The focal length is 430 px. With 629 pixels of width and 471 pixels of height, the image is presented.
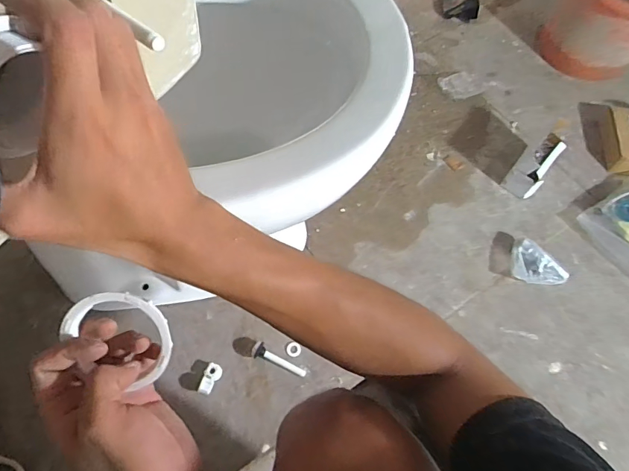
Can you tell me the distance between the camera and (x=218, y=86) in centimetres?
56.0

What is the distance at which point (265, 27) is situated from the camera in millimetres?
495

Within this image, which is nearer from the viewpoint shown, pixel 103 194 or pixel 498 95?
pixel 103 194

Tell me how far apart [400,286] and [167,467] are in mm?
494

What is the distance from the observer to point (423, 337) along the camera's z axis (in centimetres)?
32.5

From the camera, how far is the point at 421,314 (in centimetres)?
33.4

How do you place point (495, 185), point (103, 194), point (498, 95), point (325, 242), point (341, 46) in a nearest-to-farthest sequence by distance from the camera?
point (103, 194)
point (341, 46)
point (325, 242)
point (495, 185)
point (498, 95)

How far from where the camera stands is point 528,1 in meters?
1.06

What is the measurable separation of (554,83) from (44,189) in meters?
1.00

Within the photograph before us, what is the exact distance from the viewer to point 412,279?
70.4 centimetres

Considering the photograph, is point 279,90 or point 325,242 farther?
point 325,242

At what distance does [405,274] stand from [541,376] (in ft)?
0.81

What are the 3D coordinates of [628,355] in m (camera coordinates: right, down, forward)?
(0.486, 0.186, 0.669)

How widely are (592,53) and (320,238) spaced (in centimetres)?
66.7

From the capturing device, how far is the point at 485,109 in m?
0.86

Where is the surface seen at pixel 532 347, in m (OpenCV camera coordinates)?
(0.337, 0.173, 0.668)

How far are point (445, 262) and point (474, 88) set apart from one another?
41.5 cm

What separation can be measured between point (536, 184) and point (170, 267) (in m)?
0.68

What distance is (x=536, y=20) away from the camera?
1.00 metres

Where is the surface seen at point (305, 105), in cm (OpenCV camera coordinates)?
(-1.0, -15.3, 51.0)

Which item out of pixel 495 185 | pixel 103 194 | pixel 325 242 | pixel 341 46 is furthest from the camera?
pixel 495 185

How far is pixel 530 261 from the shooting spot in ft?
2.33
